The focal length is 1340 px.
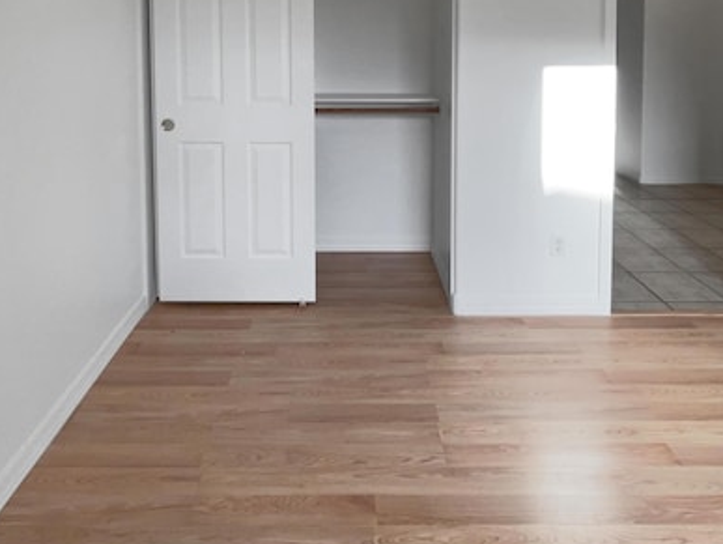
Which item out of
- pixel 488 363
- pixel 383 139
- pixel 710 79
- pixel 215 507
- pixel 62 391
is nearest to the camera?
pixel 215 507

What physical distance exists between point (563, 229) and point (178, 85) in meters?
1.92

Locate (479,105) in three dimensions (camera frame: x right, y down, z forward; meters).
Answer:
(0.53, -0.75, 6.09)

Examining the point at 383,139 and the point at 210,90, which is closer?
the point at 210,90

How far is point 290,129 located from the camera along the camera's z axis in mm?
6307

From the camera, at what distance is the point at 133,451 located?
413cm

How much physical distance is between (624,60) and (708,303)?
654 centimetres

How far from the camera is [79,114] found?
15.6ft

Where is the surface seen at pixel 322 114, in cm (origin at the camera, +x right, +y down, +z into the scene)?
(-23, -92, 789)

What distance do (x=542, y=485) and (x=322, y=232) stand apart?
4.44 m

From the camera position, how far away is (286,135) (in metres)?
6.31

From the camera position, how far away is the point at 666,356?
5368 millimetres

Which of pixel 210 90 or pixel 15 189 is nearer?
pixel 15 189

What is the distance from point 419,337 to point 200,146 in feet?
4.79

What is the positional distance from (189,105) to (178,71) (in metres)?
0.16

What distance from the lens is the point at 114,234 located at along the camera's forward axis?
5.43 meters

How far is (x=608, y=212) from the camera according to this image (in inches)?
243

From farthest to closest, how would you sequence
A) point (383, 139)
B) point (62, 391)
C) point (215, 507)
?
point (383, 139), point (62, 391), point (215, 507)

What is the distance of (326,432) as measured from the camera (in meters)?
4.33

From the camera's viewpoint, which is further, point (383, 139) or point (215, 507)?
point (383, 139)

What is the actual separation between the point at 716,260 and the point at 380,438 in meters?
3.98

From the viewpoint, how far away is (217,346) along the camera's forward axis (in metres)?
5.58

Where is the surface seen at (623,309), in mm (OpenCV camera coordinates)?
(1233, 177, 6310)
